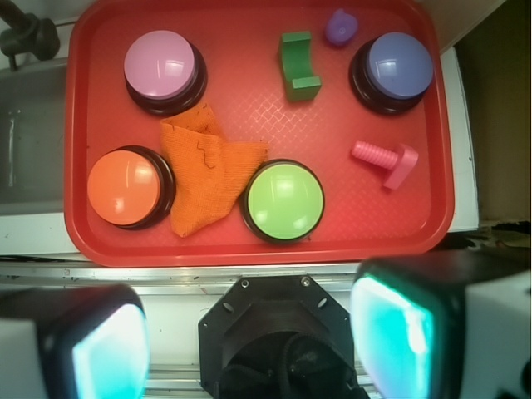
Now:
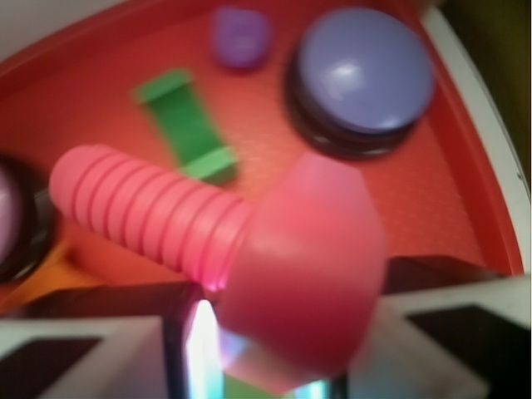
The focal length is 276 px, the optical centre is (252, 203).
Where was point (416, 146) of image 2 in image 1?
[413, 119]
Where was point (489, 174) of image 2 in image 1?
[447, 143]
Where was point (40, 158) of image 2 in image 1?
[208, 52]
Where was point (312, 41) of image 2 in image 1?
[378, 42]
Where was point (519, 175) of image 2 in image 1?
[470, 158]
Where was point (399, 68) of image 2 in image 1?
[416, 70]
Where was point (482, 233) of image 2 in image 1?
[434, 176]
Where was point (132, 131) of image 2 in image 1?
[265, 57]
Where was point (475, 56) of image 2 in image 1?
[467, 84]
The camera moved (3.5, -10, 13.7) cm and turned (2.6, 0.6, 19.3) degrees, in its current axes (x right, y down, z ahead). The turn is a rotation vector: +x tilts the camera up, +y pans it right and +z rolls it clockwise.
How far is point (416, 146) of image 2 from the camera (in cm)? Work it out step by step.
In image 1: (413, 119)
Lens distortion: too large to triangulate
Depth by eye ≈ 17.0 cm
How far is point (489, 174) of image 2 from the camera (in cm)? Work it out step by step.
In image 1: (447, 143)
Lens distortion: too large to triangulate
Depth by eye ≈ 15.2 cm
